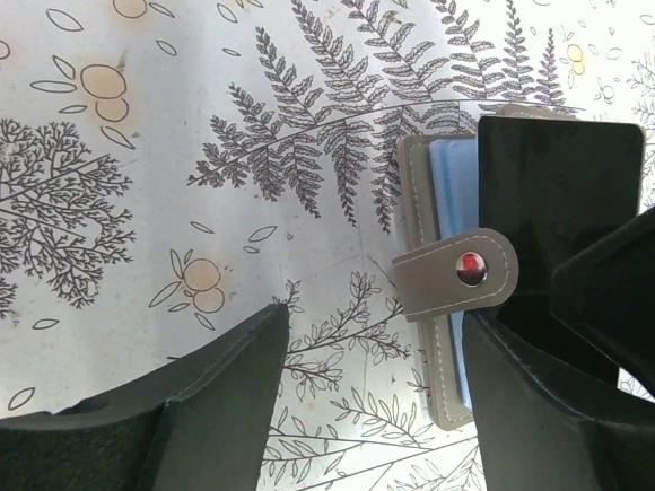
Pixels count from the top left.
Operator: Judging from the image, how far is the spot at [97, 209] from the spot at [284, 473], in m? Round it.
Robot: 0.10
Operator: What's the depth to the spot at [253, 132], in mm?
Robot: 154
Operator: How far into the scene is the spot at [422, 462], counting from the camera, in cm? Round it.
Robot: 17
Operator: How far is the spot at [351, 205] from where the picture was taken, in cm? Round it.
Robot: 16
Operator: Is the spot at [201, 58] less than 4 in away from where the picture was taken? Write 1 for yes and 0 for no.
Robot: 0
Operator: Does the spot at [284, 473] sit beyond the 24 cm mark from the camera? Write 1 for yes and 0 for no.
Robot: 0
